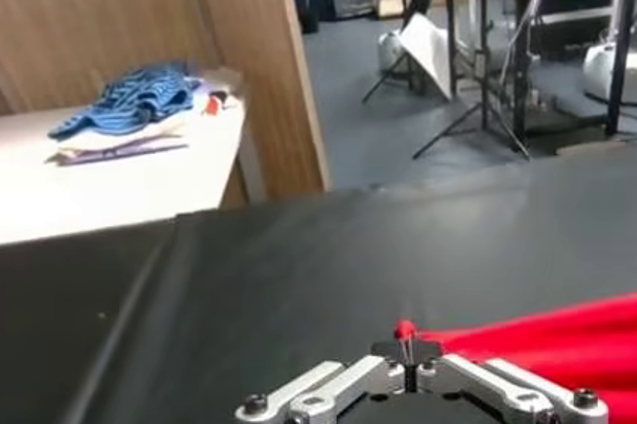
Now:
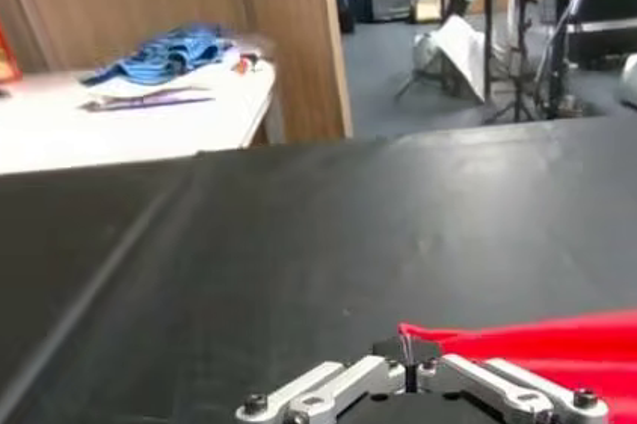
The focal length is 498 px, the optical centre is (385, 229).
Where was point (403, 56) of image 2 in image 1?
[368, 56]
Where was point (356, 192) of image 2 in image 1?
[338, 256]
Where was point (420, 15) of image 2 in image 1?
[383, 12]
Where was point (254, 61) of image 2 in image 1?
[223, 98]
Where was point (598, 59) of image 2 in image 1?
[559, 50]
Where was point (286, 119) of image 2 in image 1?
[258, 147]
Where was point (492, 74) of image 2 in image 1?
[458, 72]
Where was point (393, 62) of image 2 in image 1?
[358, 63]
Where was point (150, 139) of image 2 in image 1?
[127, 197]
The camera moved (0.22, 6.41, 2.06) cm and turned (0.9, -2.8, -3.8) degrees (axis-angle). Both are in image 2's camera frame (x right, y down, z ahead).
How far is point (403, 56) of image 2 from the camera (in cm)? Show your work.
Match in image 1: (368, 56)
Lens distortion: small
Corrected for the turn = (368, 56) rotated by (-0.9, 2.8, 3.8) degrees = (404, 65)
Shift in y = 65 - 56 = 9 px, too small to triangulate
Depth ≈ 427.3 cm
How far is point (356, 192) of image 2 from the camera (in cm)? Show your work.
Match in image 1: (338, 256)
Lens distortion: small
Corrected for the turn = (338, 256) rotated by (-0.9, 2.8, 3.8) degrees = (360, 261)
Shift in y = 261 - 192 = 69 px
Pixels from centre = 261 - 229 = 32 px
Depth = (focal length × move down - pixels from centre × move ahead) / shift = (498 × 6.41 - 32 × 2.06) / 69 = (3192.18 - 65.92) / 69 = 3126.26 / 69 = 45.3 cm
